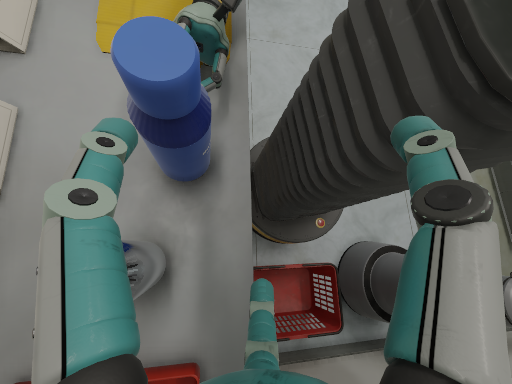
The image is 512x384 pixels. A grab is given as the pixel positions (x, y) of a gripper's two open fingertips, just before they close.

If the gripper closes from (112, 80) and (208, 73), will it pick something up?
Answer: Yes

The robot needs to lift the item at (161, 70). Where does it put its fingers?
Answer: [[112, 86], [211, 76]]

